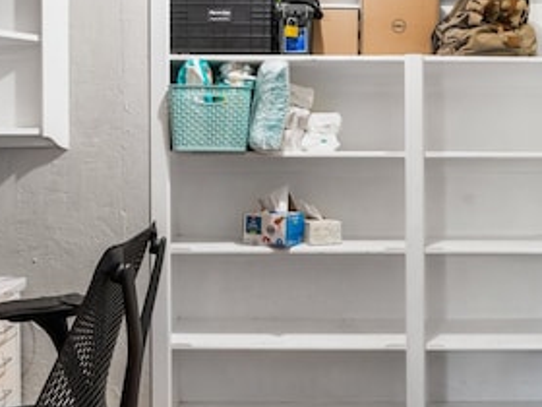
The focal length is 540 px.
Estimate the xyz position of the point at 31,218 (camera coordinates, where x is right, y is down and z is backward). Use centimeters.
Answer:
(-87, 4, -197)

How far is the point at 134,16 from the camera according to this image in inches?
74.2

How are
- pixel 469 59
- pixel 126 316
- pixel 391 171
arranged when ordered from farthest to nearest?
1. pixel 391 171
2. pixel 469 59
3. pixel 126 316

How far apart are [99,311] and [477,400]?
1.97 metres

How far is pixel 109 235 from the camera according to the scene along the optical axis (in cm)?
198

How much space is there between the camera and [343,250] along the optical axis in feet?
6.29

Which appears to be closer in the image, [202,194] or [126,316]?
[126,316]

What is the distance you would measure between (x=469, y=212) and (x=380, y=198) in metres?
0.39

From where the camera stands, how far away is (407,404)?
6.56 ft

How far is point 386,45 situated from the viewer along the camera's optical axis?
2.04 meters

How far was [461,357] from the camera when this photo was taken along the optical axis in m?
2.32

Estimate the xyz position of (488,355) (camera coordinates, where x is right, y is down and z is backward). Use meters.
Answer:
(0.92, 0.63, -2.31)

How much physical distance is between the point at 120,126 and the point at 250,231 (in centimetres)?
61

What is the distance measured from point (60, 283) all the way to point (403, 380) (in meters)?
1.43

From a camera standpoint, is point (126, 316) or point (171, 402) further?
point (171, 402)

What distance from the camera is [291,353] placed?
2.33 metres

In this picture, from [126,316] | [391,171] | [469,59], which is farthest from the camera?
[391,171]

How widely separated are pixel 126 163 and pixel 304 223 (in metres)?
0.69

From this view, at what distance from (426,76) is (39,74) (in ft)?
4.94

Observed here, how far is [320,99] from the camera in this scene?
2.23 m

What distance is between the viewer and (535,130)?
2.25 meters

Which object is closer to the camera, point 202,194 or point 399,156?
point 399,156

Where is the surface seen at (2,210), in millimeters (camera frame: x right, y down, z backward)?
(-970, 17, -1969)
